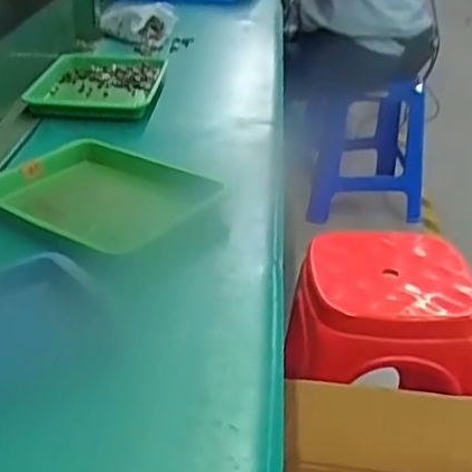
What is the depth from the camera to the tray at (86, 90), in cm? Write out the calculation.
Edge pixels: (33, 82), (160, 90)
Real size across the line of sight ≈ 17.8 cm
Apparent size = √((160 - 33)² + (90 - 82)²) = 127 px
Focal length ≈ 710 px
Distance from the camera = focal length · real size / apparent size = 710 · 17.8 / 127 = 99.5 cm
